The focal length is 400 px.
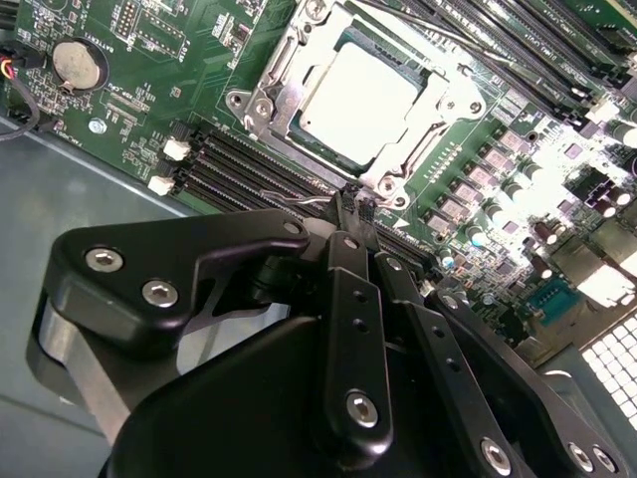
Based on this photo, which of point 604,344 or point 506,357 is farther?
point 604,344

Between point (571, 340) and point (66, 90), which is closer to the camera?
point (66, 90)

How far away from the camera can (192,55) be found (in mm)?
172

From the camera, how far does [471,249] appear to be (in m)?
0.216

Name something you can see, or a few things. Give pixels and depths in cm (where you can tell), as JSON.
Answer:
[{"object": "lowered cpu cover", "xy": [271, 84], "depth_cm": 17.2}, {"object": "motherboard", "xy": [130, 130], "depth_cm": 19.0}, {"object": "wire locking lever", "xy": [304, 202]}]

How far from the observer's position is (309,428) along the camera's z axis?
65mm

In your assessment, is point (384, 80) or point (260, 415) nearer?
point (260, 415)

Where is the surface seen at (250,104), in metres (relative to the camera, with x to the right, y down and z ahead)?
(-0.030, -0.059, 0.177)

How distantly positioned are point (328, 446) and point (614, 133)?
0.199 meters

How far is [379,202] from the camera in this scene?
0.669ft

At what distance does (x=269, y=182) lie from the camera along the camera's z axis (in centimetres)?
19.9

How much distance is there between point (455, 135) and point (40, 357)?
0.581 ft

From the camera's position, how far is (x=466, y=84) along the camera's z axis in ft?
0.566

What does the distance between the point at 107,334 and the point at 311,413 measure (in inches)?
1.52

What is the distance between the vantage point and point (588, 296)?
0.193 metres

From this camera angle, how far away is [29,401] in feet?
0.946

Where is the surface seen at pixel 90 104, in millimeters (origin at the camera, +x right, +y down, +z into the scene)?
(-107, -62, 185)
